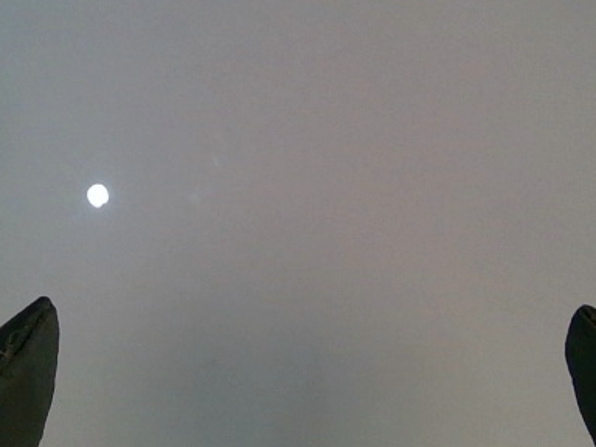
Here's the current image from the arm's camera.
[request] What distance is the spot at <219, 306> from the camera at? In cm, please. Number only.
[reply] 45.7
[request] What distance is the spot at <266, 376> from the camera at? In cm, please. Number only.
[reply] 43.3
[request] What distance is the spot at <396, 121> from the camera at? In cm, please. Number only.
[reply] 53.3
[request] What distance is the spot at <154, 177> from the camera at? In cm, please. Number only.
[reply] 51.7
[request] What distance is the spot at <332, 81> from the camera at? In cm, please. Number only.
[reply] 55.9
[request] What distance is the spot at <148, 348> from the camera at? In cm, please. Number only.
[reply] 44.4
